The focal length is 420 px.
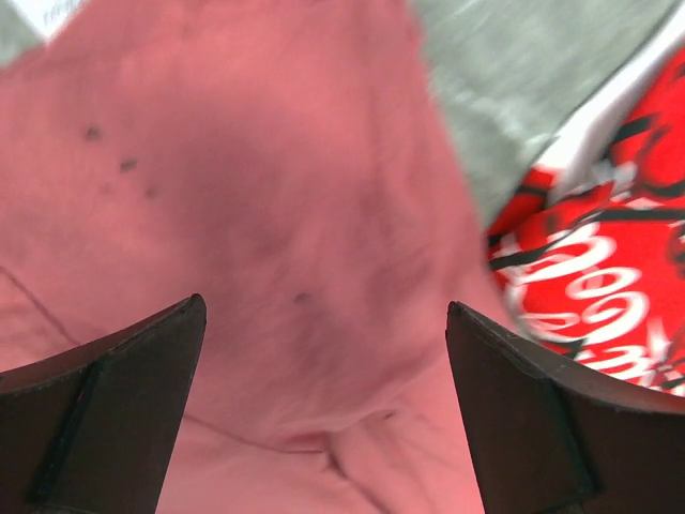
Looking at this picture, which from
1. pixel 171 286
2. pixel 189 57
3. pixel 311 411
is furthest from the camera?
pixel 311 411

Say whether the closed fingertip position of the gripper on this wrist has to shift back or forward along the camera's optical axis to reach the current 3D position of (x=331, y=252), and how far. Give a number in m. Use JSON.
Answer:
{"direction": "forward", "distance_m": 0.061}

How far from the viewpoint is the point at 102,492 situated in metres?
0.09

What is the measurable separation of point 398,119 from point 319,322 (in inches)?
4.31

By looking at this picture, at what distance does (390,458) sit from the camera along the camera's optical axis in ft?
0.87

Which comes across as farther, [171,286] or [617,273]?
[617,273]

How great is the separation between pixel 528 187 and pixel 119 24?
0.21m

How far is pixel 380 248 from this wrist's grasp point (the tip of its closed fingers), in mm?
78

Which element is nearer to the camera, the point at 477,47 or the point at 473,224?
the point at 477,47

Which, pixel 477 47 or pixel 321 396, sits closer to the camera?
pixel 477 47

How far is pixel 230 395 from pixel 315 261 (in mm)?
82

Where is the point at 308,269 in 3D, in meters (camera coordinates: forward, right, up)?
(0.209, -0.016, -0.005)

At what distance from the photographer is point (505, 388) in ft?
0.31

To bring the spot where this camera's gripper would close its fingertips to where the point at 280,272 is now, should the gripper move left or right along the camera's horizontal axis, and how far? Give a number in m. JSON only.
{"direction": "left", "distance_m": 0.023}

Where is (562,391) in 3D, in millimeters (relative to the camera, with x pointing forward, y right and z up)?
(73, 39, -23)

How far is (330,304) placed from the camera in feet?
0.72

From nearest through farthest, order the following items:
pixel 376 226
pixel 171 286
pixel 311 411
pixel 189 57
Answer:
pixel 189 57 → pixel 171 286 → pixel 376 226 → pixel 311 411

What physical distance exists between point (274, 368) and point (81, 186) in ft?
0.40

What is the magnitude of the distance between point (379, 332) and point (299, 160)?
10.4 centimetres

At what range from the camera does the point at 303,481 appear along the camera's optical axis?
0.25 meters

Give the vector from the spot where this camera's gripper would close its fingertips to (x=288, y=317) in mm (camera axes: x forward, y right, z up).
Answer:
(64, -21, -12)

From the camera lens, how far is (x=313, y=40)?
178mm

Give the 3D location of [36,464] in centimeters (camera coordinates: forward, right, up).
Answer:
(6.8, -5.0, -3.4)

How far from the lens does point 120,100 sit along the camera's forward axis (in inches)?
6.37

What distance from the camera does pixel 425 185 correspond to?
0.710ft

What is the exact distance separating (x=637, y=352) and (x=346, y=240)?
0.650ft

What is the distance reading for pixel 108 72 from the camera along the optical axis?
158mm
